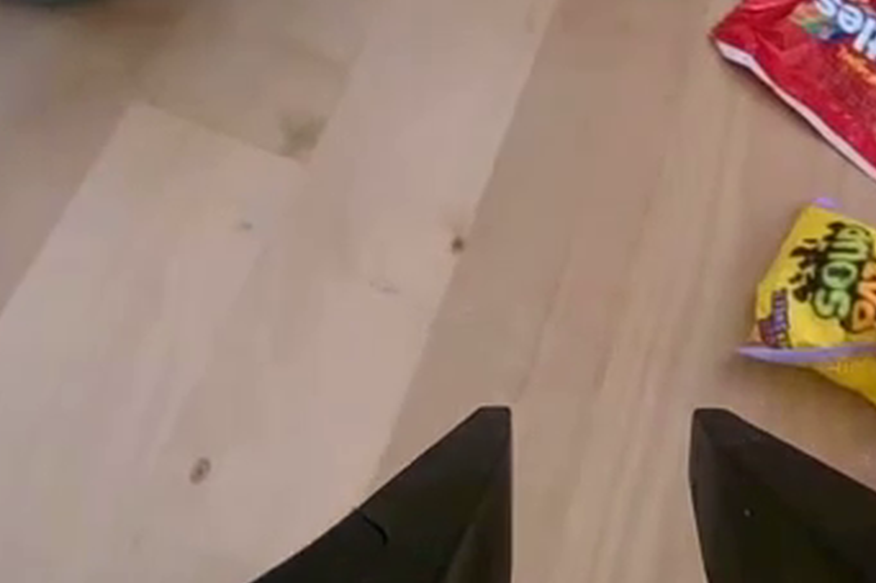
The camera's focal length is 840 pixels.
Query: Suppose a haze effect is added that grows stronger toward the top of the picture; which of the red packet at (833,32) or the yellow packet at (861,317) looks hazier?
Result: The red packet.
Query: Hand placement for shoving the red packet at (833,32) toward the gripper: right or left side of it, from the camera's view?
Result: Right.
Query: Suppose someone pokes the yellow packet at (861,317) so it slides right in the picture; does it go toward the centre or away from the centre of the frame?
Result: Away from the centre.
